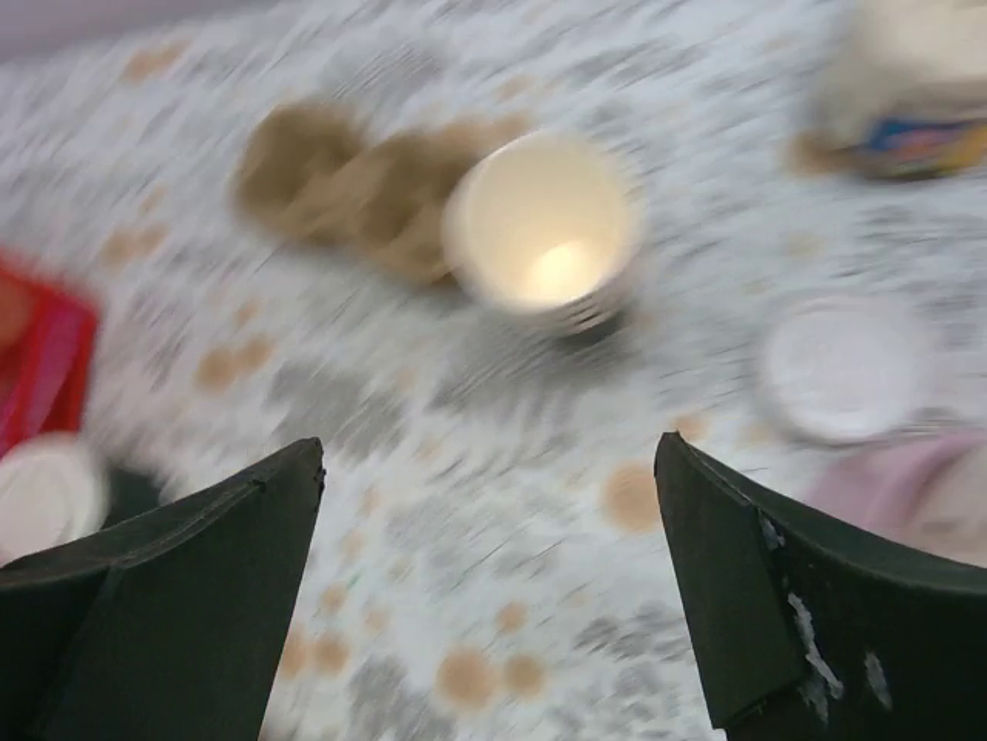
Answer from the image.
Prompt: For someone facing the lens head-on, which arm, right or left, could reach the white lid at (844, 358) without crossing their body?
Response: left

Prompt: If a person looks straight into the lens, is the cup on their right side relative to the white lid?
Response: yes

